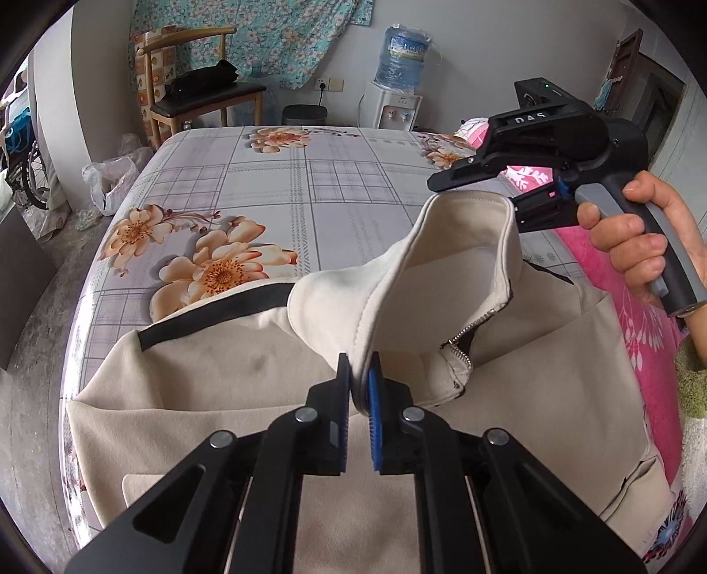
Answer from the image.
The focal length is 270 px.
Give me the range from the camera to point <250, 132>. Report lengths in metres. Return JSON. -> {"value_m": 0.350}
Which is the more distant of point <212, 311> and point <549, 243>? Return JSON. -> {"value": "point <549, 243>"}
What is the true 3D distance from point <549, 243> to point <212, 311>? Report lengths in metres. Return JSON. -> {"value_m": 0.390}
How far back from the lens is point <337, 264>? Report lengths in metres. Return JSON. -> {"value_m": 0.223}
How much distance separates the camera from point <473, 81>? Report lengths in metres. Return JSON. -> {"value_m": 1.234}
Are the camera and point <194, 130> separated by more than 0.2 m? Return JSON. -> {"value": true}
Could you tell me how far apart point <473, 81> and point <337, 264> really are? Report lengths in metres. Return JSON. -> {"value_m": 1.914}
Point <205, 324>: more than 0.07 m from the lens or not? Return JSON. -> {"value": true}
